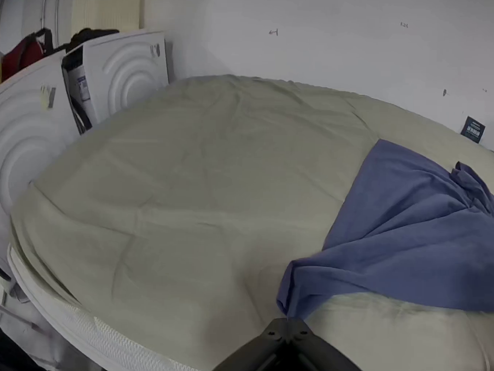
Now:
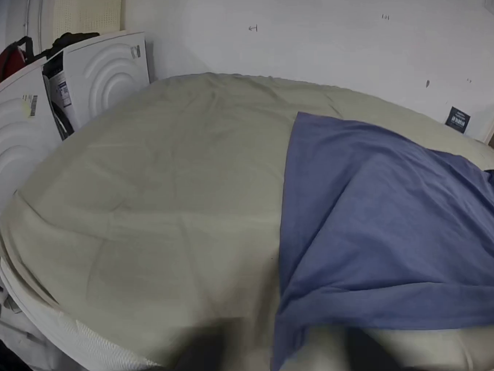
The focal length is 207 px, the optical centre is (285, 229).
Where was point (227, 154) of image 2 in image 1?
[259, 156]
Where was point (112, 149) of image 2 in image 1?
[136, 144]
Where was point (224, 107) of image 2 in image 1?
[250, 109]
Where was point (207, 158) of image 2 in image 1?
[239, 159]
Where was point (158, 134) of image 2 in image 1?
[185, 132]
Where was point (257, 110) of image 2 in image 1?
[283, 114]
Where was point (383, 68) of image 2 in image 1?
[399, 77]
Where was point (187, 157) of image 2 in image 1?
[218, 157]
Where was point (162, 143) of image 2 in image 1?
[190, 141]
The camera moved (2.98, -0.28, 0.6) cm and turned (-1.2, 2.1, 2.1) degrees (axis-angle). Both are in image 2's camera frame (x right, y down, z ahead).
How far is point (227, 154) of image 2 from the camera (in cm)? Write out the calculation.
Match in image 1: (259, 156)
Lens distortion: too large to triangulate
Depth ≈ 27.4 cm
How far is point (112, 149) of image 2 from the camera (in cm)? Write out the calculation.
Match in image 1: (136, 144)
Lens distortion: too large to triangulate
Depth ≈ 28.0 cm
